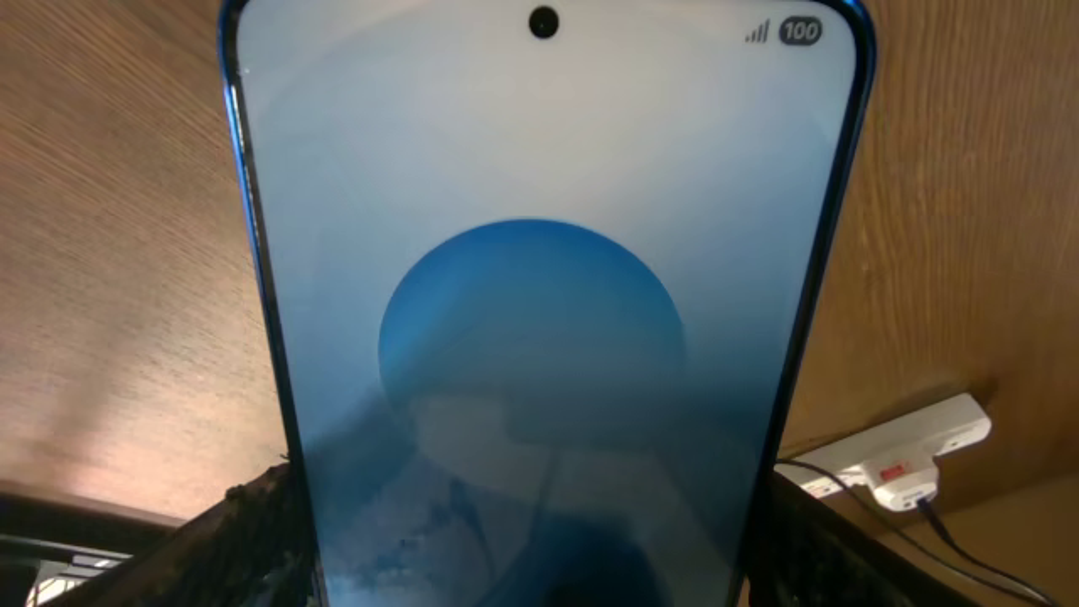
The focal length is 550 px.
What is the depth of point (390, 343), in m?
0.078
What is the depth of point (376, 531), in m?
0.089
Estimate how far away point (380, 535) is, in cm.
8.9
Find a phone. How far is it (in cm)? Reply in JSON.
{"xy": [545, 169], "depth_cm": 6.9}
